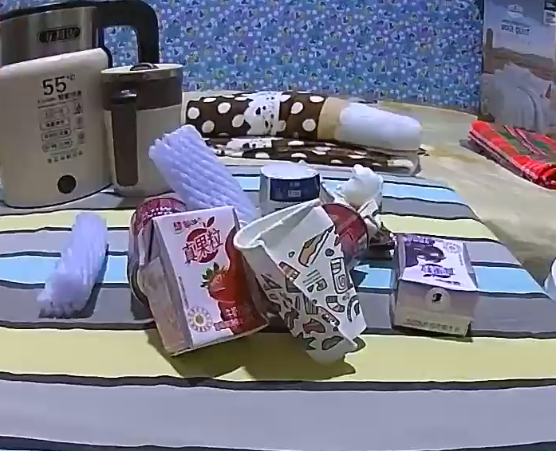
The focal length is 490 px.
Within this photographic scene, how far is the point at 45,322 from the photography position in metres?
0.29

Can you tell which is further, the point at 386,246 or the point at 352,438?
the point at 386,246

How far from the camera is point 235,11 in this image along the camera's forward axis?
1.47 metres

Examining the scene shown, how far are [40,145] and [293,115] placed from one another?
0.54 m

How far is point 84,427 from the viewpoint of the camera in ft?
0.68

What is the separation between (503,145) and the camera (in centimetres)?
106.2

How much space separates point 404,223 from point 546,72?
3.521ft

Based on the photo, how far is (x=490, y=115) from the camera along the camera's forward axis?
1539mm

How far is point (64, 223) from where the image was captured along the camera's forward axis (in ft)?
1.44

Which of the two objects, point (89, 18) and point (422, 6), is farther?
point (422, 6)

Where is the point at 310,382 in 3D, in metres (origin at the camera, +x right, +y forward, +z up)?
(0.017, 0.246, -0.081)

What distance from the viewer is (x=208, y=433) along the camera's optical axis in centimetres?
20.9

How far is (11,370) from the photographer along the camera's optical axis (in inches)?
9.54

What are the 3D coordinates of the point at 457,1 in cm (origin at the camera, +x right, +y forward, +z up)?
(58.2, 149.3, 80.6)

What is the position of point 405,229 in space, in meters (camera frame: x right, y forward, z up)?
(0.118, 0.451, -0.001)

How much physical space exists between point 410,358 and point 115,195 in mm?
366

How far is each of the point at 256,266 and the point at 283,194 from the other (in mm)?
147

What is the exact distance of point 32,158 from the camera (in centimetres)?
46.8

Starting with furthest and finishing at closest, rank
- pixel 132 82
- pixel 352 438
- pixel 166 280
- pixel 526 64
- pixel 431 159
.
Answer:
1. pixel 526 64
2. pixel 431 159
3. pixel 132 82
4. pixel 166 280
5. pixel 352 438

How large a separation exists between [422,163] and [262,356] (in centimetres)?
79.7

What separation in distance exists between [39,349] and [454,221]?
0.40 metres

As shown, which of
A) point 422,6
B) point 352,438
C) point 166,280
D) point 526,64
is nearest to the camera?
point 352,438

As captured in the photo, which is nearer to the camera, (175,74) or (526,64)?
(175,74)
